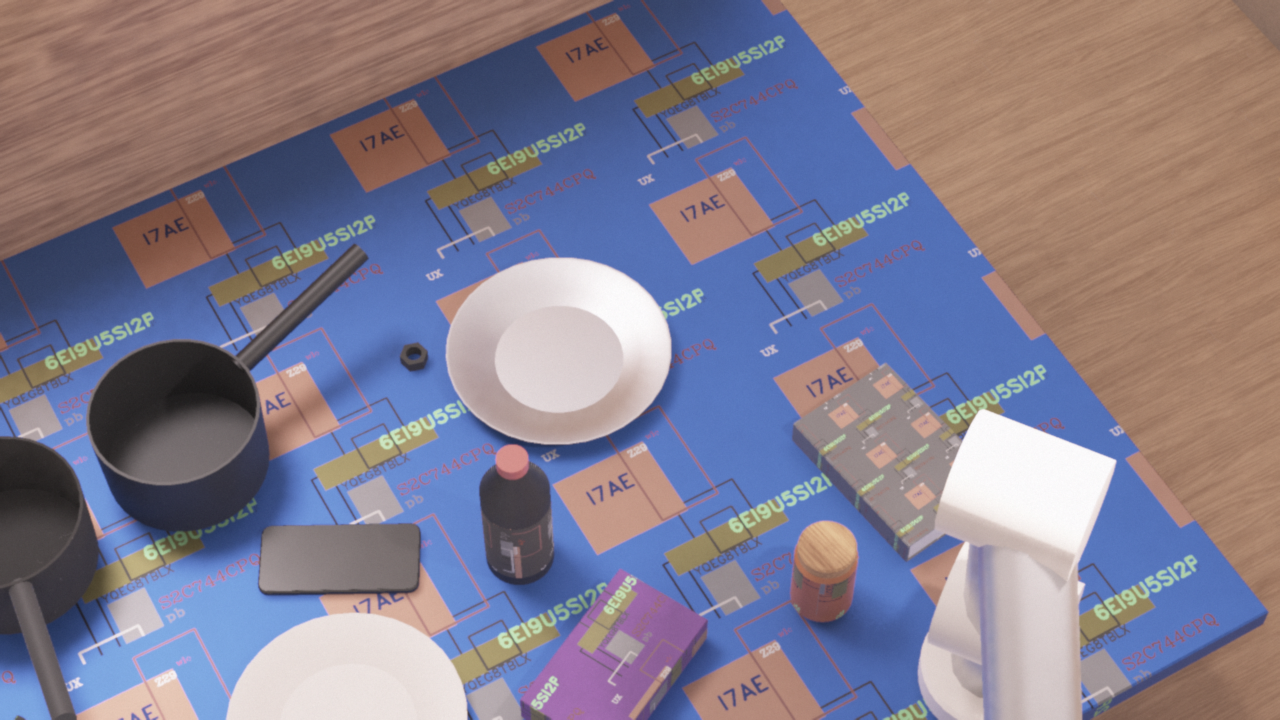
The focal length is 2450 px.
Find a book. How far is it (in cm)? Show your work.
Location: (884, 456)
Edges: (847, 499), (937, 415)
Size in pixels = sqrt((937 - 847)**2 + (499 - 415)**2) = 123 px
True size ~ 12.9 cm
Depth = focal length * true size / size in pixels = 2450 * 12.9 / 123 = 257.0 cm
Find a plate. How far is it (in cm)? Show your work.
Location: (558, 350)
Edges: (446, 351), (670, 351)
Size in pixels = 670 - 446 = 224 px
True size ~ 23.1 cm
Depth = focal length * true size / size in pixels = 2450 * 23.1 / 224 = 252.7 cm
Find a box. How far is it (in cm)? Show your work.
Location: (617, 657)
Edges: (570, 635), (659, 702)
Size in pixels = sqrt((659 - 570)**2 + (702 - 635)**2) = 111 px
True size ~ 10.7 cm
Depth = focal length * true size / size in pixels = 2450 * 10.7 / 111 = 236.2 cm
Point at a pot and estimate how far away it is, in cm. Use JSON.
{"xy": [193, 419], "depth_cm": 249.9}
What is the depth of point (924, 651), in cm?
231.9
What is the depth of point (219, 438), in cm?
248.6
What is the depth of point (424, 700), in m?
2.319
